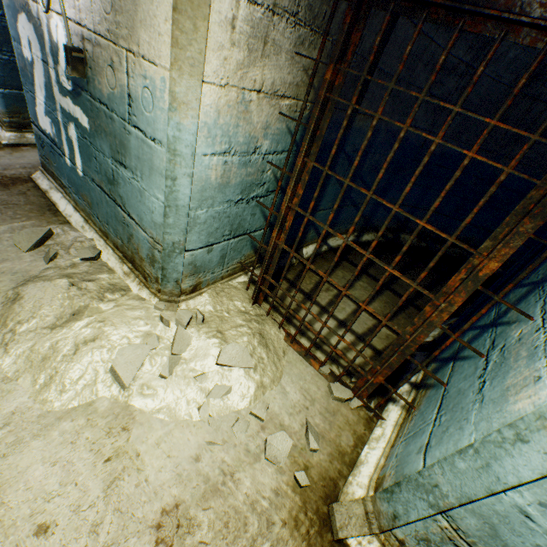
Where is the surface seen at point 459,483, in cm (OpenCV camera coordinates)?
(68, 77, 100)

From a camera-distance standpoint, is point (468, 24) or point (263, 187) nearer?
point (468, 24)

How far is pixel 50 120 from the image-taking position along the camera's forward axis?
2.33 metres

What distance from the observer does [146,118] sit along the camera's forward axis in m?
1.44

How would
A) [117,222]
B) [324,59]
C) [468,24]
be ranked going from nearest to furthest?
[468,24] → [324,59] → [117,222]

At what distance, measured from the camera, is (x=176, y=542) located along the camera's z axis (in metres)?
1.25

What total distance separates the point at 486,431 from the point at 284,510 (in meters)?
1.09

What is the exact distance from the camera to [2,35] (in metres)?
2.92

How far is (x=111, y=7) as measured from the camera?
1.32m

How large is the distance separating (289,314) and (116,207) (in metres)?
1.67

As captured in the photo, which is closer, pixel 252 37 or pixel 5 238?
pixel 252 37

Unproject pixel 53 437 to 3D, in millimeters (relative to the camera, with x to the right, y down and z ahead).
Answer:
(-1130, 844, 1406)

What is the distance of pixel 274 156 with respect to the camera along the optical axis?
75.7 inches

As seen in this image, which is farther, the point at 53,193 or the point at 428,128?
the point at 428,128

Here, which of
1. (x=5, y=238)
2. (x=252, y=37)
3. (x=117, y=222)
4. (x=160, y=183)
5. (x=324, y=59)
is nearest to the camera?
(x=252, y=37)

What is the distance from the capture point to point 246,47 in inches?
51.1

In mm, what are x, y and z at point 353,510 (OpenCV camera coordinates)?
(415, 1238, 1427)

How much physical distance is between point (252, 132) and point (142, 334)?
4.80ft

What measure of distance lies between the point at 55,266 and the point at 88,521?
5.83 feet

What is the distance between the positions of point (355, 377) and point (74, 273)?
230 cm

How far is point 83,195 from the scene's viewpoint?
2419 millimetres

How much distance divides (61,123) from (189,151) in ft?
5.23

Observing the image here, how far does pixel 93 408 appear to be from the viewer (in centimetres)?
155
